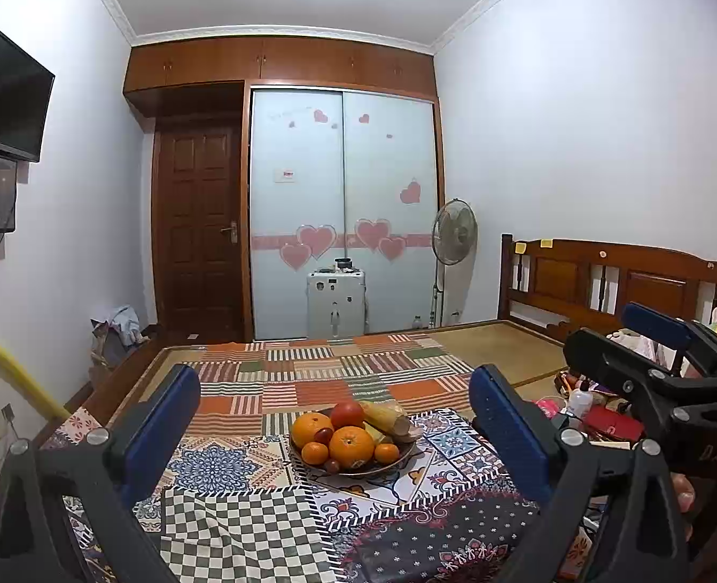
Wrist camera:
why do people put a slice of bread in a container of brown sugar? The bread's moisture keeps the sugar soft so it doesn't clump.
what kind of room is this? It's a bedroom with a large bed, a wardrobe and white walls.
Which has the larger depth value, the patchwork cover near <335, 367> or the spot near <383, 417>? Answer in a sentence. Out of the patchwork cover near <335, 367> and the spot near <383, 417>, the one further from the camera is the patchwork cover.
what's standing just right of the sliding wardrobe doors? a standing fan
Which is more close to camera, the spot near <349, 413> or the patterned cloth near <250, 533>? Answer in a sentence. Checking the spot near <349, 413> against the patterned cloth near <250, 533>, the one with less depth is the patterned cloth.
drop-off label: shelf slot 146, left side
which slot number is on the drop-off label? slot 146
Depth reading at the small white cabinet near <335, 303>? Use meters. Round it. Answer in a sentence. In camera coordinates, the small white cabinet near <335, 303> has a depth of 2.1 metres.
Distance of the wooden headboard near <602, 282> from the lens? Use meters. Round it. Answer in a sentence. The wooden headboard near <602, 282> is at a depth of 1.2 metres.
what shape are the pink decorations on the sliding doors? hearts
